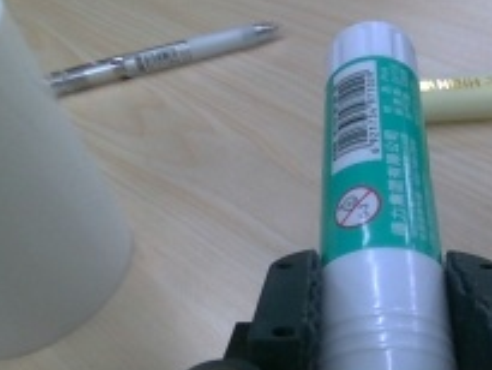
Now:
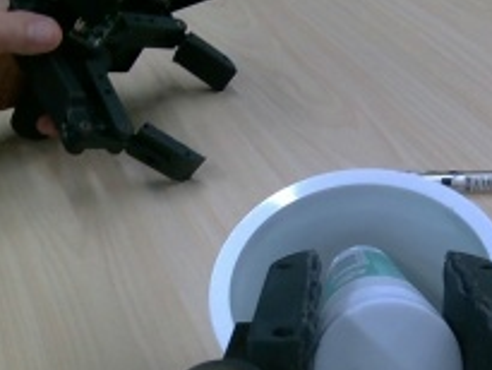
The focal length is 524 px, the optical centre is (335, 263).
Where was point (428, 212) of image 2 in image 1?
out of view
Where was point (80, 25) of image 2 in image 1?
out of view
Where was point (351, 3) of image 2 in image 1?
out of view
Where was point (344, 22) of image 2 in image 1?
out of view
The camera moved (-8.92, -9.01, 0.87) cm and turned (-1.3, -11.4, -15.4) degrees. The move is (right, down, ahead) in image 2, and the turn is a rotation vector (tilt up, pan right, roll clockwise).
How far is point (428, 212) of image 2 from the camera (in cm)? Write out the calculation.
In image 1: out of view, so can't triangulate
Depth by eye ≈ 16.8 cm
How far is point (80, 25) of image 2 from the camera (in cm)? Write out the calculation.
In image 1: out of view, so can't triangulate
Depth by eye ≈ 28.2 cm
